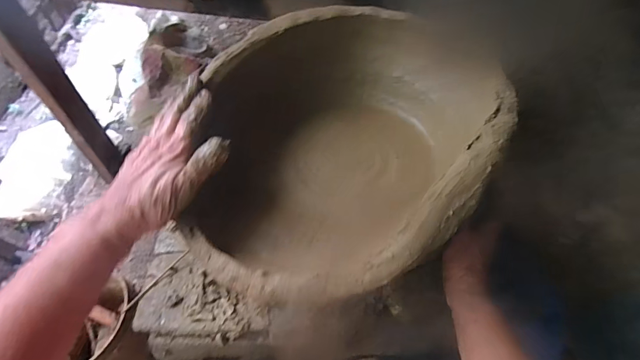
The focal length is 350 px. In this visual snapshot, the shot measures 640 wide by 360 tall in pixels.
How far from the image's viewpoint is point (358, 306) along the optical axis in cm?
51.7

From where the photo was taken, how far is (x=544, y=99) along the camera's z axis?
1.480 m

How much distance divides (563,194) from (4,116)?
2554mm

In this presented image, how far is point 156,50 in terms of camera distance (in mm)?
1237

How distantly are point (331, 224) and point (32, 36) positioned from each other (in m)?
0.927

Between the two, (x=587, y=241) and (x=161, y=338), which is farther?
(x=587, y=241)

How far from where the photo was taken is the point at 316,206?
0.396 m

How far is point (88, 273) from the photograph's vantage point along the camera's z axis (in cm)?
26.1

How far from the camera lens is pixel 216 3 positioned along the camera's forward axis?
771 millimetres

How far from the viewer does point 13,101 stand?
1858 mm

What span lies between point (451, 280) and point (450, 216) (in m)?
0.131

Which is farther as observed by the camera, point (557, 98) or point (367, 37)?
point (557, 98)

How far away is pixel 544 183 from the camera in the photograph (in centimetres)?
124.9

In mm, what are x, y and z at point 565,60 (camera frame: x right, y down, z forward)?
(984, -479, 1380)

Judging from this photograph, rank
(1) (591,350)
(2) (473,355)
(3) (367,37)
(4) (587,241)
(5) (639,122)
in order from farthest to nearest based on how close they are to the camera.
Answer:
1. (5) (639,122)
2. (4) (587,241)
3. (1) (591,350)
4. (3) (367,37)
5. (2) (473,355)

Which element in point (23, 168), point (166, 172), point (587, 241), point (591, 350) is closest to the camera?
point (166, 172)

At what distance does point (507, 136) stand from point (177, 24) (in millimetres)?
1409

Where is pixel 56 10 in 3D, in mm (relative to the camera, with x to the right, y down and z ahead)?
(-1601, -1031, 2168)

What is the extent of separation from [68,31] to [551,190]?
2.766 m

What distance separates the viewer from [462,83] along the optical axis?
0.412 metres

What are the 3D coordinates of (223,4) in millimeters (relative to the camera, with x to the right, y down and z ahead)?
(-212, -386, 777)

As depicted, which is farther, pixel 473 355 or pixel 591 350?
pixel 591 350

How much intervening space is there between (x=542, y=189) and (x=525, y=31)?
0.710 m
